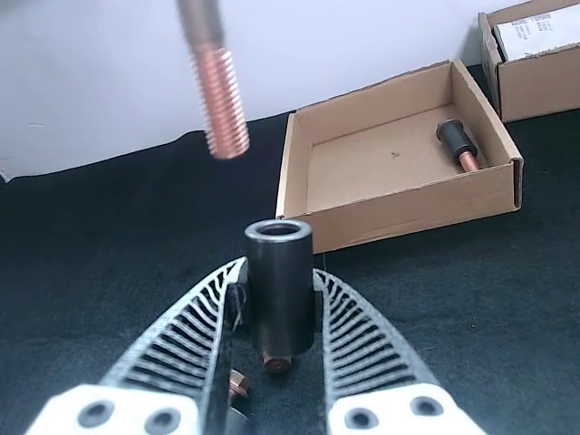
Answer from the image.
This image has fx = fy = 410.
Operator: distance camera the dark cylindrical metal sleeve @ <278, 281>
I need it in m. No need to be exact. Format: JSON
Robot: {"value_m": 0.12}
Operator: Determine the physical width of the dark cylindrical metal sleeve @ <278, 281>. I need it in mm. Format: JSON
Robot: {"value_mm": 20}
